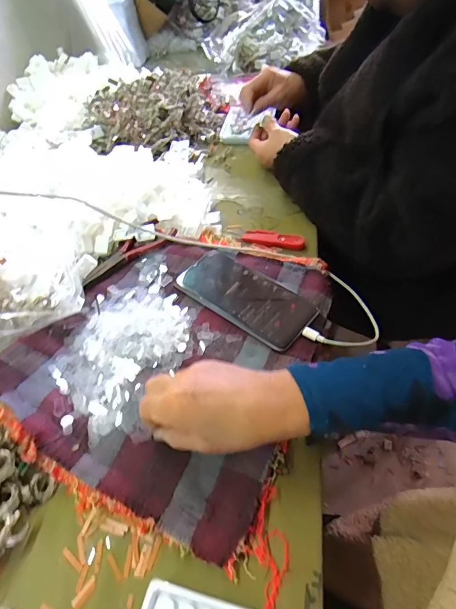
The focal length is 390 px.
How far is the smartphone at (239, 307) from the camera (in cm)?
45.2
